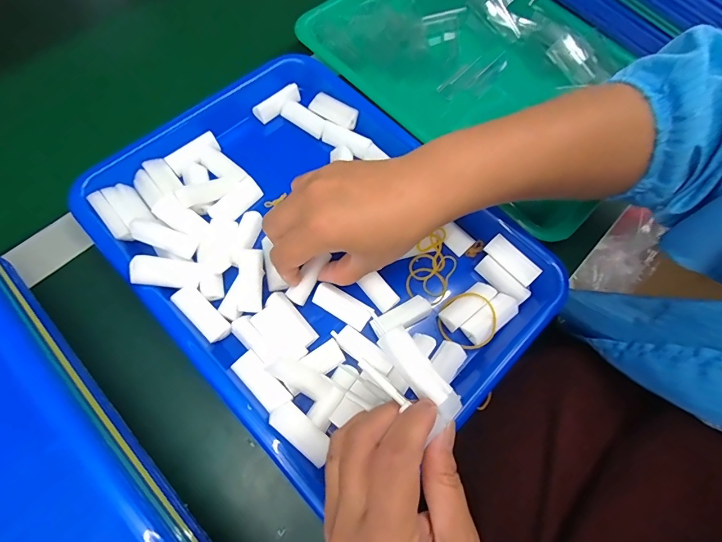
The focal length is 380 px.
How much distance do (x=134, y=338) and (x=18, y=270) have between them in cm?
9.1

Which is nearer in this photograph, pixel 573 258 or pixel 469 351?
pixel 469 351

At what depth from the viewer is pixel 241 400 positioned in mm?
250

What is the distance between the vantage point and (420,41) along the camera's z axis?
402 millimetres

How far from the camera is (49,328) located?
0.25m

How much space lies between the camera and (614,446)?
23.1 cm

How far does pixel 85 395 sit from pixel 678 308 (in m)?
0.38

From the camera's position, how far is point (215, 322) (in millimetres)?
278

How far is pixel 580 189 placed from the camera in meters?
0.26

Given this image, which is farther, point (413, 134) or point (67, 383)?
point (413, 134)

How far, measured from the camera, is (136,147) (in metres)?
0.32

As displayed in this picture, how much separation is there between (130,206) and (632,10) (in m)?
0.50

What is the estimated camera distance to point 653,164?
246mm

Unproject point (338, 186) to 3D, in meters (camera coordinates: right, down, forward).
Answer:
(-0.014, -0.052, 0.238)

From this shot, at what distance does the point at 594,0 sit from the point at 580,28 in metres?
0.03

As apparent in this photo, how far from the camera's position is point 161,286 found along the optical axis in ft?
0.91

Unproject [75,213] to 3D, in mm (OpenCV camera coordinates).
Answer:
(-216, -43, 291)

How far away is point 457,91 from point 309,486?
376 millimetres

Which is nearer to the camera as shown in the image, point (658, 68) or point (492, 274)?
point (658, 68)

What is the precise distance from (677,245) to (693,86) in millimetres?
107

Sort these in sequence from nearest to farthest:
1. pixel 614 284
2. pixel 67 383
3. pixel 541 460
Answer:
1. pixel 67 383
2. pixel 541 460
3. pixel 614 284

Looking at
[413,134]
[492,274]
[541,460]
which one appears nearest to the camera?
[541,460]

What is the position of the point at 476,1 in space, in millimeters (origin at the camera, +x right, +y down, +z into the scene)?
(131, -305, 436)
